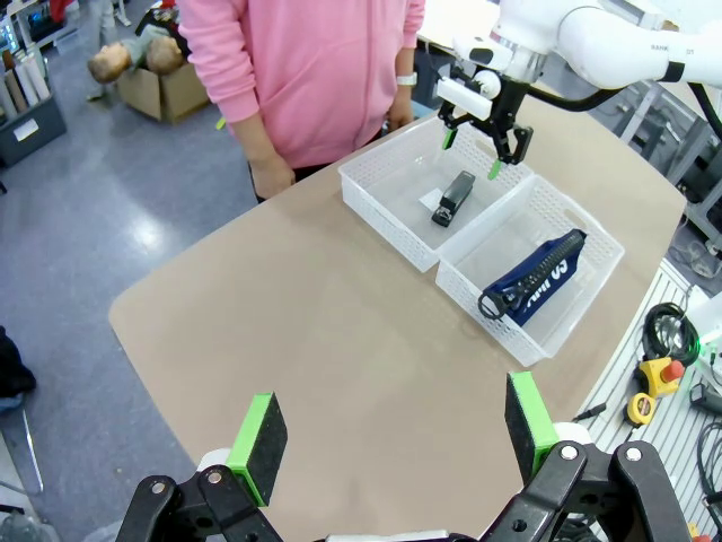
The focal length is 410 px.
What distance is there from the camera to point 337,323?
57.9 centimetres

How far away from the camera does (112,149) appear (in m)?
1.980

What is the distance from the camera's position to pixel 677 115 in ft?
9.134

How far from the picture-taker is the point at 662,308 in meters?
0.784

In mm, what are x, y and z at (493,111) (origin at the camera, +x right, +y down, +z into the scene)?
(185, -236, 528)

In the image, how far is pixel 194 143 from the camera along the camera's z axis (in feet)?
6.635

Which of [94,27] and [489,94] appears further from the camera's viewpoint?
[94,27]

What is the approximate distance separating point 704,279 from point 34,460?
3442 mm

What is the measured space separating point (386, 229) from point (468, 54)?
292 mm

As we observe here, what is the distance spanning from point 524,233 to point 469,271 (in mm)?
150

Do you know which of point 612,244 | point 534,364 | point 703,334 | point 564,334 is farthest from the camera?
point 703,334

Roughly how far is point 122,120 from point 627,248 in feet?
8.702

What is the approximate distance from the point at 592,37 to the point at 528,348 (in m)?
0.407

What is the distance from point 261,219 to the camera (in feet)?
2.169

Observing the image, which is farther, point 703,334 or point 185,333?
point 703,334

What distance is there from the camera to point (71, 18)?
7.450ft

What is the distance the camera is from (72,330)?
4.673 ft

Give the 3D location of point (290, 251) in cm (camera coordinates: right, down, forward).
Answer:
(-11.3, -4.2, 63.5)

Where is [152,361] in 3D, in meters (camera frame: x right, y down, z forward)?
(-0.296, 0.118, 0.519)

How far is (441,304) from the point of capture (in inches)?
24.08

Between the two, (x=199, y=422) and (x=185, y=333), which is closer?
(x=199, y=422)

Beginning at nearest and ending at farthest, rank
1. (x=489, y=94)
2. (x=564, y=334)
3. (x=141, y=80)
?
1. (x=489, y=94)
2. (x=564, y=334)
3. (x=141, y=80)

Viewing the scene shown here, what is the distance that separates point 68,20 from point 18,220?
205.6 cm
